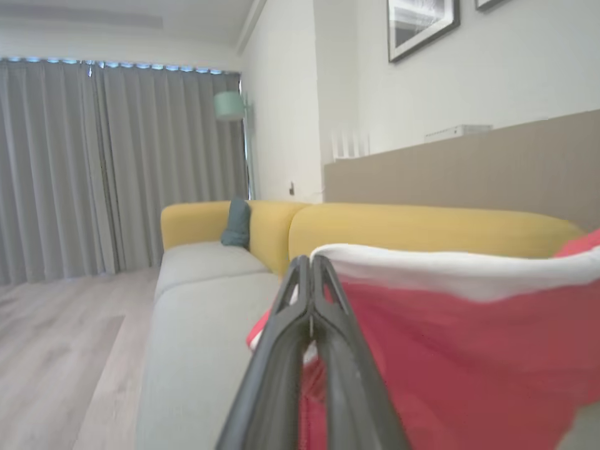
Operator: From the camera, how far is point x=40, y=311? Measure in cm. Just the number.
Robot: 210.4
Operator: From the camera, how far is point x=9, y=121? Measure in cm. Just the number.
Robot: 280.4
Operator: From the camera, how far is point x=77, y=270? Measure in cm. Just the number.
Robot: 305.9
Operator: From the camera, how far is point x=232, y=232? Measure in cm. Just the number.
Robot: 237.6
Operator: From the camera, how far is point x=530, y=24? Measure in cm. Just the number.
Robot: 95.7
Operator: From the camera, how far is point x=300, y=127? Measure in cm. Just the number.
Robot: 207.3
